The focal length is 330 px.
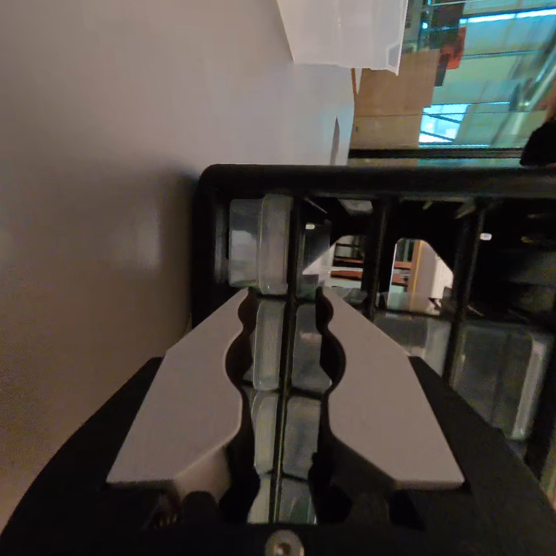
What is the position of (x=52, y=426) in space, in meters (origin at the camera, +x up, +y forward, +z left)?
(-0.059, 0.124, 0.087)

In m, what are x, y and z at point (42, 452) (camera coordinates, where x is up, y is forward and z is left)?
(-0.068, 0.120, 0.089)

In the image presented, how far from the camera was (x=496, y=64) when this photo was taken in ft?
16.582

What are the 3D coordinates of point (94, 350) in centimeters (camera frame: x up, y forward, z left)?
(-3.3, 14.2, 7.9)

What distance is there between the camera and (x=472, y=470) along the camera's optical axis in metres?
0.059

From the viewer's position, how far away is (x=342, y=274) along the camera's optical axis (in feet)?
2.876

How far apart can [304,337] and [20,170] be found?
146mm

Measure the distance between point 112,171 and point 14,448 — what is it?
112mm

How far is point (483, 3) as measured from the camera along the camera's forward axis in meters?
4.796

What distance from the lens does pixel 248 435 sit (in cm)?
7.0

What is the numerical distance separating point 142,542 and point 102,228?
127 mm

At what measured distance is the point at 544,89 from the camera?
4.717 metres

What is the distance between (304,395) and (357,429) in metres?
0.135

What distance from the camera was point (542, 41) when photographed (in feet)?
15.899

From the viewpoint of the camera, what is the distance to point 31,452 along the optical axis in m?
0.116

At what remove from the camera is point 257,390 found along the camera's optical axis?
0.658 feet
